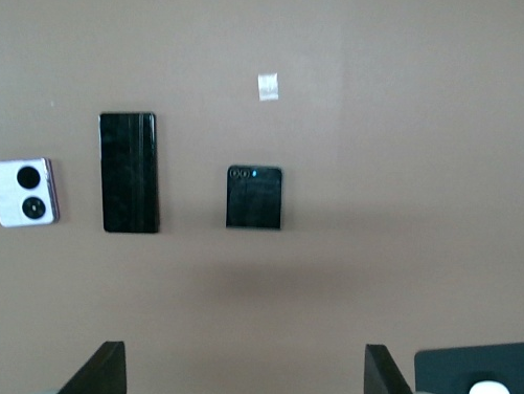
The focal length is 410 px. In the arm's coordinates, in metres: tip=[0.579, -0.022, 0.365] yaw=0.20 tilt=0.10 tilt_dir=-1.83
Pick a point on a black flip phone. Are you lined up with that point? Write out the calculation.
Black flip phone: at (128, 134)
Going straight down, the gripper lands at: (276, 198)
Error right in the picture: about -0.188 m
Error up in the picture: about 0.085 m
Picture right, in the arm's axes = (cos(yaw), sin(yaw)) = (cos(0.20), sin(0.20)) = (0.980, 0.199)
Picture up, in the arm's axes = (-sin(yaw), cos(yaw)) = (-0.199, 0.980)
Move = error right * picture right + error up * picture up = -0.188 * (0.980, 0.199) + 0.085 * (-0.199, 0.980) = (-0.201, 0.046) m
New position = tip + move = (0.579, -0.022) + (-0.201, 0.046) = (0.378, 0.024) m
Distance to move = sqrt((-0.201)^2 + 0.046^2) = 0.206 m
Lined up (within 0.02 m)? 0.206 >= 0.02, so no
